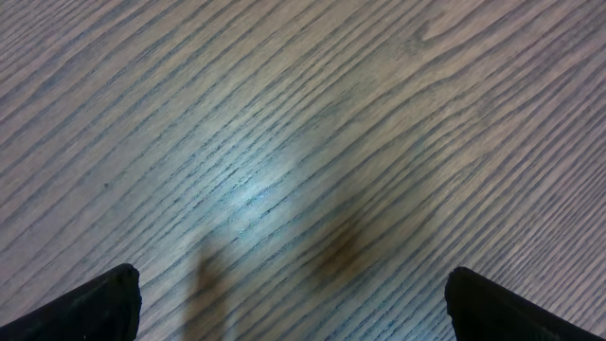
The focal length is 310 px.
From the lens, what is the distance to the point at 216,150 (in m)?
0.153

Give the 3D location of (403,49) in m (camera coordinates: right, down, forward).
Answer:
(0.054, -0.063, 0.160)

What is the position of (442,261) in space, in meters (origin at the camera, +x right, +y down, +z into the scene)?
(0.068, 0.044, 0.146)

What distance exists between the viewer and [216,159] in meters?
0.152

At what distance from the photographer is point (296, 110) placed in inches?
6.12

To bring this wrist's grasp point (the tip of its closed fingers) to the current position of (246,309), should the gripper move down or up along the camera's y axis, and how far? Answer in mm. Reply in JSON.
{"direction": "down", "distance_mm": 30}

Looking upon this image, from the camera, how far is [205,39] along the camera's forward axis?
0.160 metres

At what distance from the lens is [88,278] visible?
0.473 feet

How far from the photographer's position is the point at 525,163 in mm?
152

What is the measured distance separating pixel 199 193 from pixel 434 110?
4.91 inches

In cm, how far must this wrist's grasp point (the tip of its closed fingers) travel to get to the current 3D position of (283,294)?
5.5

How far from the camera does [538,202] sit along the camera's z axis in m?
0.149

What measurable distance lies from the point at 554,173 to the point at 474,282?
111 mm

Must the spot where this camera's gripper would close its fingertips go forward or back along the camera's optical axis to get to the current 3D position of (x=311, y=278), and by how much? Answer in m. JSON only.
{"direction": "forward", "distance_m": 0.050}

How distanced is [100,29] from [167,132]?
0.067 meters

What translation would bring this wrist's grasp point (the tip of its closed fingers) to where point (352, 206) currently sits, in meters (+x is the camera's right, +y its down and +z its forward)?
(0.026, -0.017, 0.054)

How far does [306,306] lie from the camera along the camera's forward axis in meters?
0.143

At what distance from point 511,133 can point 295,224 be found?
0.387 ft

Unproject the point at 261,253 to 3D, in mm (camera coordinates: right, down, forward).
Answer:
(-18, 40, 146)

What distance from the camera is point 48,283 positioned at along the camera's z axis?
144 millimetres

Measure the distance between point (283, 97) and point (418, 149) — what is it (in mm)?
72

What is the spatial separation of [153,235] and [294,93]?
3.87 inches
